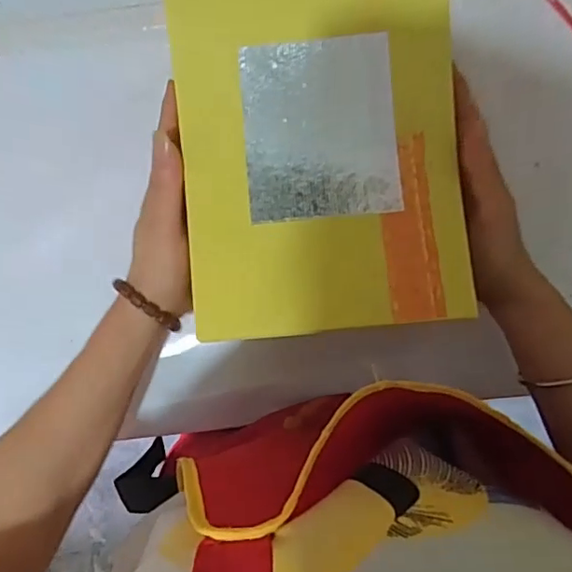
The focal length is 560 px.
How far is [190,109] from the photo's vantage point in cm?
33.5

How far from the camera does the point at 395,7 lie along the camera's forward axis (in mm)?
332

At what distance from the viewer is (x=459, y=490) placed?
0.659 ft

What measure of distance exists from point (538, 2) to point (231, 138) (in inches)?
10.01

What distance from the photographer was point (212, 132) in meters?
0.335

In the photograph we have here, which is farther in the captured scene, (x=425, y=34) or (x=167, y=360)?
(x=167, y=360)

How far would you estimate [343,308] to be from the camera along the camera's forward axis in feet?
1.051

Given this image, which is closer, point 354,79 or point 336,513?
point 336,513

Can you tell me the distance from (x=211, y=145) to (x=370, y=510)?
0.749 ft

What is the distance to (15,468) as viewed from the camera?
12.06 inches

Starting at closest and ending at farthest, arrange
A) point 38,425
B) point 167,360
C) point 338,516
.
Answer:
point 338,516, point 38,425, point 167,360

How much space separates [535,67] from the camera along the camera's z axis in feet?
1.402

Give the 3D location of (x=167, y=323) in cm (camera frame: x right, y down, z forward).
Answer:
(-7.5, 2.4, 35.2)

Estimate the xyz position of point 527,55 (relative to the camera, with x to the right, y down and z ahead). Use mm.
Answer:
(176, -168, 428)

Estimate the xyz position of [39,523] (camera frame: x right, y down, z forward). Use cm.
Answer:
(-14.0, 13.4, 30.6)

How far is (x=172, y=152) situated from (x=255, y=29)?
8.7 cm

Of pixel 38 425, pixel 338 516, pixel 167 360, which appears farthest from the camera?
pixel 167 360

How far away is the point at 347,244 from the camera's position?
0.327 meters

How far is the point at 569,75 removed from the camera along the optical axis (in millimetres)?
416

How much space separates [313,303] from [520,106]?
24.4 centimetres

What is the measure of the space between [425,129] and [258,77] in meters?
0.103

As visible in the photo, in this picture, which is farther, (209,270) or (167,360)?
(167,360)

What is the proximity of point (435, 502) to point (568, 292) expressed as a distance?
296mm
